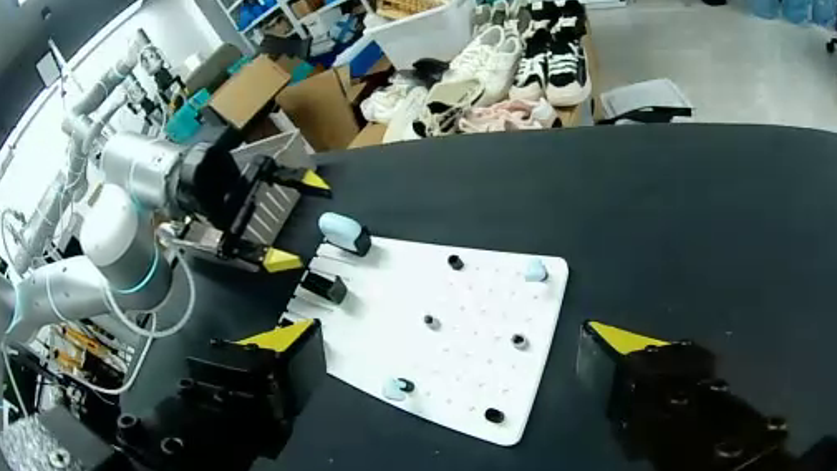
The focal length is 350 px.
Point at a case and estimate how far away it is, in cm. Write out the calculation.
Location: (343, 231)
Opposite edges: (319, 223), (370, 243)
Apparent span = √((370 − 319)² + (243 − 223)²) = 55 px
True span ≈ 5.8 cm
Depth = focal length × true span / apparent span = 350 × 5.8 / 55 = 36.9 cm
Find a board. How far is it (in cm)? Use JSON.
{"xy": [463, 330], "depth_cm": 27.3}
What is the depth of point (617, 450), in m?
0.171
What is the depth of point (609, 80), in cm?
167.4
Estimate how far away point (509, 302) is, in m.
0.275
